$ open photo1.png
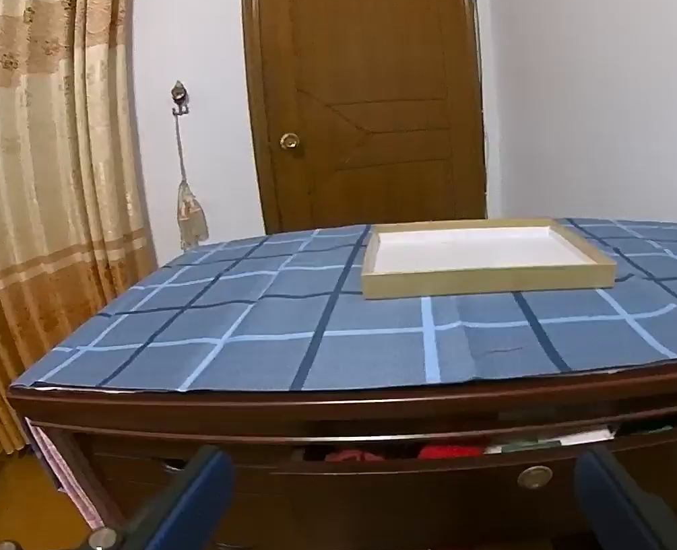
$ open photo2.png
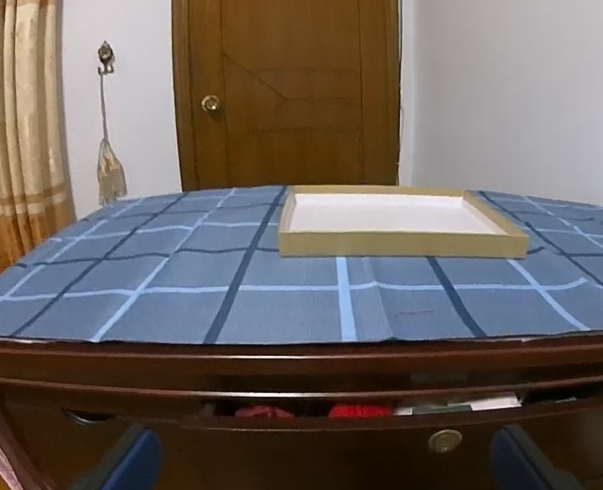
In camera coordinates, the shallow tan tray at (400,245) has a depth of 472 millimeters.
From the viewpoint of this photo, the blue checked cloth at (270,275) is 422 millimeters away.
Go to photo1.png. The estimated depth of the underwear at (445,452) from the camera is 322 millimeters.
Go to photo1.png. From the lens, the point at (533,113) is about 1318 millimeters away.
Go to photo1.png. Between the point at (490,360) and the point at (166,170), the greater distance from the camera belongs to the point at (166,170).
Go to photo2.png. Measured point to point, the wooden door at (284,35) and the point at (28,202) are 1113 millimeters apart.
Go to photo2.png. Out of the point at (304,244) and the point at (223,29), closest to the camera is the point at (304,244).
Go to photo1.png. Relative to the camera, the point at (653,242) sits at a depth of 606 millimeters.
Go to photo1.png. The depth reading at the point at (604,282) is 439 millimeters.
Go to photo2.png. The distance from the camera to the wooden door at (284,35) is 1416 millimeters.
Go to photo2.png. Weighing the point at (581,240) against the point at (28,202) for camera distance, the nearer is the point at (581,240).
